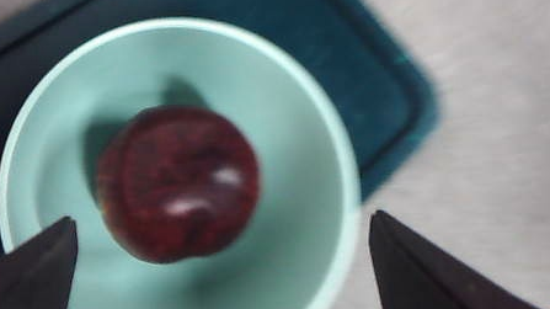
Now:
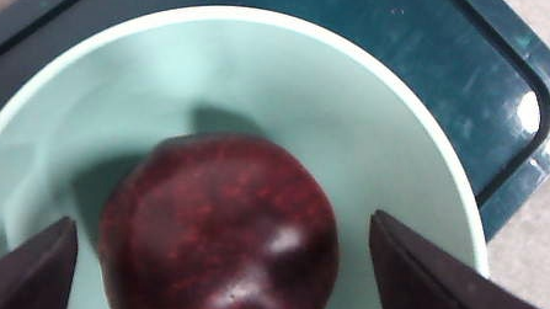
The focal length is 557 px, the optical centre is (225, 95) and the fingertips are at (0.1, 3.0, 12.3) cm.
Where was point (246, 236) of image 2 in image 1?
[201, 166]
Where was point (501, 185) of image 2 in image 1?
[381, 158]
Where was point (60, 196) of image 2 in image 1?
[68, 145]
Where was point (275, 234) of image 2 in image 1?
[219, 166]
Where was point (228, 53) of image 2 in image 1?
[192, 50]
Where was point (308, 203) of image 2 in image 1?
[241, 150]
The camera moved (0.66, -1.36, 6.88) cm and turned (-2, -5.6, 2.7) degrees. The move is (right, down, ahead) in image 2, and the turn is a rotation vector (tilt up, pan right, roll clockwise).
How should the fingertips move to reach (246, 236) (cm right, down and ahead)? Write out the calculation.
Same point in image 1: (201, 166)
Lens distortion: small
Without the rotation = (201, 166) rotated by (2, 5.6, -2.7) degrees = (258, 146)
Disparity in y = 146 - 236 = -90 px
Pixels from centre = 146 - 95 = 51 px
Depth = (focal length * move down - pixels from centre * move ahead) / disparity = (557 * (-1.36) - 51 * 6.88) / (-90) = (-757.52 - 350.88) / (-90) = -1108.4 / (-90) = 12.3 cm
Right of the camera = (x - centre x) * depth / focal length = (246 - 225) * 12.3 / 557 = 0.5 cm
Down from the camera = (y - centre y) * depth / focal length = (236 - 95) * 12.3 / 557 = 3.1 cm
From the fingertips = (right, down, depth) - fingertips = (0.5, 3.1, 12.3) - (0.1, 3.0, 12.3) = (0.4, 0.1, 0.0) cm
Between the fingers? yes
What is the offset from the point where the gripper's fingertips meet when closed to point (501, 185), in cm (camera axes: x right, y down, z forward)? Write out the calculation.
Same point in image 1: (381, 158)
Lens distortion: small
Without the rotation = (381, 158) rotated by (2, 5.6, -2.7) degrees = (443, 131)
Disparity in x = 443 - 501 = -58 px
Pixels from centre = 443 - 225 = 218 px
Depth = (focal length * move right - pixels from centre * move ahead) / disparity = (557 * 0.66 - 218 * 6.88) / (-58) = (367.62 - 1499.84) / (-58) = -1132.22 / (-58) = 19.5 cm
Right of the camera = (x - centre x) * depth / focal length = (501 - 225) * 19.5 / 557 = 9.7 cm
Down from the camera = (y - centre y) * depth / focal length = (185 - 95) * 19.5 / 557 = 3.2 cm
From the fingertips = (right, down, depth) - fingertips = (9.7, 3.2, 19.5) - (0.1, 3.0, 12.3) = (9.6, 0.2, 7.2) cm
Between the fingers? no
